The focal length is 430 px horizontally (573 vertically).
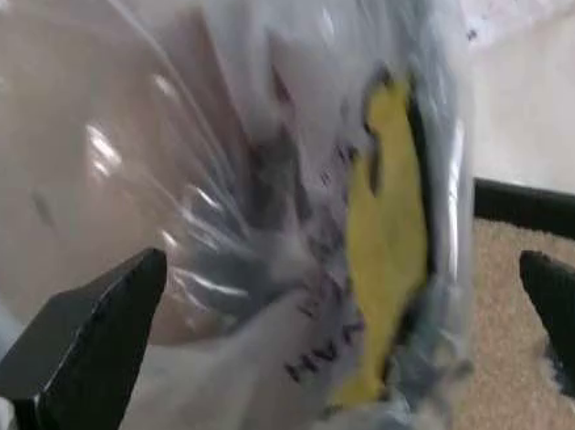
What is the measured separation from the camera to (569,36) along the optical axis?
1.323 ft

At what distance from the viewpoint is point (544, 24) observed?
0.404 meters

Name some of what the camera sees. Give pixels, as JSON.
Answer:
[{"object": "bag", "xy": [275, 252]}]

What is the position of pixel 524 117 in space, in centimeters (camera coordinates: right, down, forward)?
(26.5, -8.2, 47.4)

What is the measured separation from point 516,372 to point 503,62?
25.3cm

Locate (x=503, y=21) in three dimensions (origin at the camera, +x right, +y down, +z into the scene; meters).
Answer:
(0.201, -0.135, 0.399)

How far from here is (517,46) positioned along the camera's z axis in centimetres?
43.8

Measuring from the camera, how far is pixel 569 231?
50.1cm

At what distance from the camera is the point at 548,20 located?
400mm

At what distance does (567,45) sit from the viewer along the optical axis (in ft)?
1.340

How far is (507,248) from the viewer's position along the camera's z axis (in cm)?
53.8

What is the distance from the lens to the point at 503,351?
46.9 centimetres
